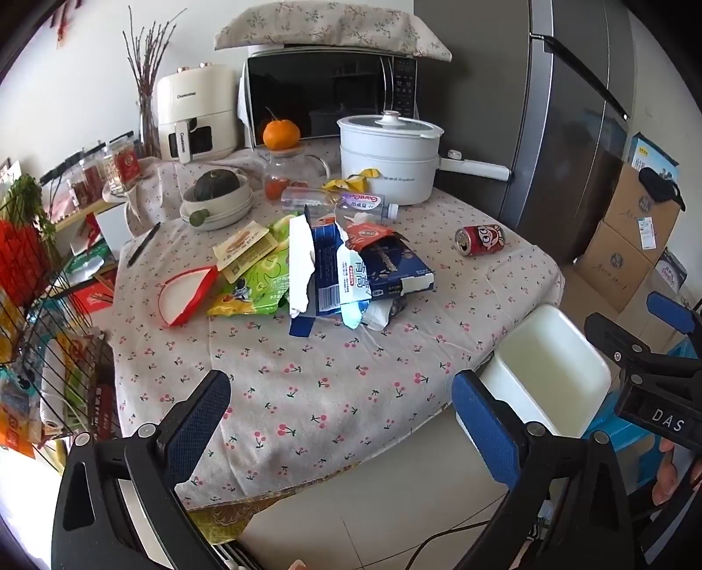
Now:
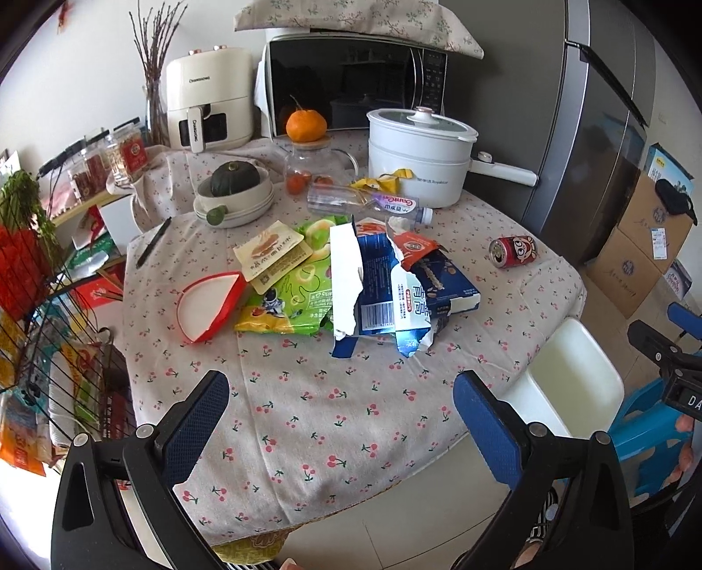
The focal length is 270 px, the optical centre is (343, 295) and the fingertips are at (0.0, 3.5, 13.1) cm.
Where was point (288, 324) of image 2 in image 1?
[252, 307]
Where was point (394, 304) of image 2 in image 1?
[339, 281]
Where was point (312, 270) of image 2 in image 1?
[275, 259]
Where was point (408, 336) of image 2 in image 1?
[352, 308]
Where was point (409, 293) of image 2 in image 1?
[352, 269]
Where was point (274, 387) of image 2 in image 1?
[236, 362]
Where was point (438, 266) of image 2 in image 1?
[396, 253]
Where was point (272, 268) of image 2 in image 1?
[241, 259]
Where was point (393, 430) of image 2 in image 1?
[343, 402]
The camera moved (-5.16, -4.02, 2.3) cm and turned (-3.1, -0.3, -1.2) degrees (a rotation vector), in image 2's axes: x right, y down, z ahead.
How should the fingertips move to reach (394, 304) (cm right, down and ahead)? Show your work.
In image 1: (339, 281)
Lens distortion: small
With the camera's turn undone = (339, 281) rotated by (3.1, 0.3, 1.2) degrees = (341, 266)
Disparity in x = 341 - 394 = -53 px
Pixels from centre = 341 - 343 = -2 px
Depth = (focal length * move right - pixels from centre * move ahead) / disparity = (270 * (-5.16) - (-2) * 2.3) / (-53) = (-1393.2 - (-4.6)) / (-53) = -1388.6 / (-53) = 26.2 cm
Right of the camera = (x - centre x) * depth / focal length = (394 - 343) * 26.2 / 270 = 4.9 cm
Down from the camera = (y - centre y) * depth / focal length = (304 - 295) * 26.2 / 270 = 0.9 cm
Offset = (right, down, depth) - fingertips = (4.9, 0.9, 26.2) - (0.0, 3.5, 13.1) = (4.9, -2.6, 13.1) cm
Between the fingers? no
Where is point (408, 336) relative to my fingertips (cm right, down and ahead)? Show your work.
In image 1: (352, 308)
Lens distortion: small
With the camera's turn undone = (352, 308) rotated by (3.1, 0.3, 1.2) degrees = (353, 294)
Disparity in x = 353 - 408 = -55 px
Pixels from centre = 353 - 343 = 10 px
Depth = (focal length * move right - pixels from centre * move ahead) / disparity = (270 * (-5.16) - 10 * 2.3) / (-55) = (-1393.2 - 23) / (-55) = -1416.2 / (-55) = 25.7 cm
Right of the camera: about 6.3 cm
Down from the camera: about 4.0 cm
Offset = (right, down, depth) - fingertips = (6.3, 4.0, 25.7) - (0.0, 3.5, 13.1) = (6.3, 0.5, 12.6) cm
Between the fingers? no
